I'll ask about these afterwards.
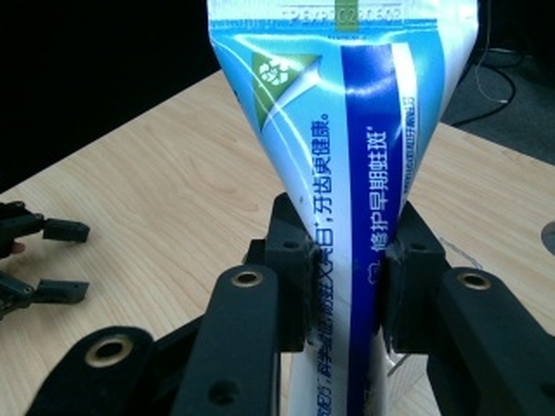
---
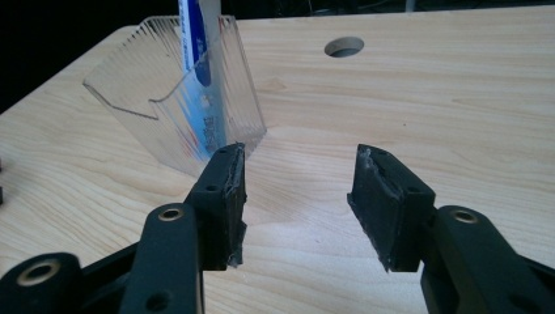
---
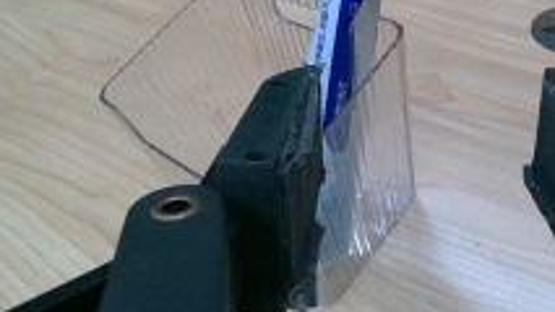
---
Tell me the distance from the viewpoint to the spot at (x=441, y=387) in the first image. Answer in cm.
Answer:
About 7.0 cm.
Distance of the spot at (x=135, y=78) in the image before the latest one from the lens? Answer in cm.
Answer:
About 26.6 cm.
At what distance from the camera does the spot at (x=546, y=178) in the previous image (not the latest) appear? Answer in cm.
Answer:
About 19.3 cm.
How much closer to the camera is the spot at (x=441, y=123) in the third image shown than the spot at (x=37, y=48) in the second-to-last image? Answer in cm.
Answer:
32.8 cm.
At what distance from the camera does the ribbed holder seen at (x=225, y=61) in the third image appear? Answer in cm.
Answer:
About 30.5 cm.
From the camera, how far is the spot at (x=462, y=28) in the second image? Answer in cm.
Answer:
About 32.5 cm.
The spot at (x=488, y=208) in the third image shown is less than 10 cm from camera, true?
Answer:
No.
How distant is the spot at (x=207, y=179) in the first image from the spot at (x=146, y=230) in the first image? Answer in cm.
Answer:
About 9.1 cm.
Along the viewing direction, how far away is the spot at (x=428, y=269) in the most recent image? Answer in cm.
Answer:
About 27.9 cm.
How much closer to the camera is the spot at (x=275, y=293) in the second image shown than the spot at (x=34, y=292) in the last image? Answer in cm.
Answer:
15.7 cm.
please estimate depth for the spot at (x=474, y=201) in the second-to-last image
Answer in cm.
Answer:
About 19.5 cm.
